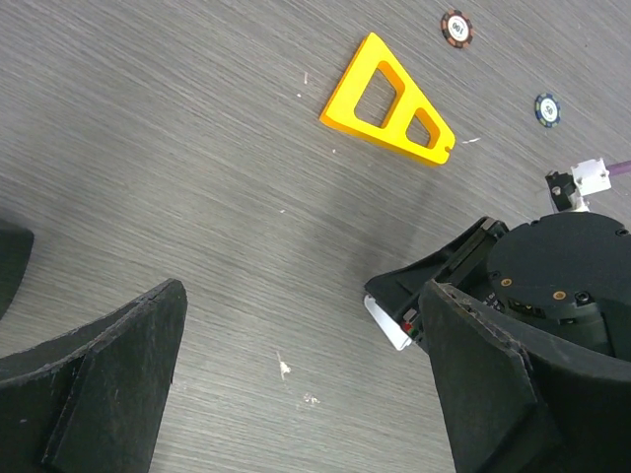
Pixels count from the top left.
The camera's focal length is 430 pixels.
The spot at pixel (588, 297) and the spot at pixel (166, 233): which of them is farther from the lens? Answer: spot at pixel (166, 233)
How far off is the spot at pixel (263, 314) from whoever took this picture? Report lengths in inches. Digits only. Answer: 13.4
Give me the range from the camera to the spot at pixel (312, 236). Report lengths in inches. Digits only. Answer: 14.2
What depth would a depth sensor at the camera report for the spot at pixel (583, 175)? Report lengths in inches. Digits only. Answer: 10.7
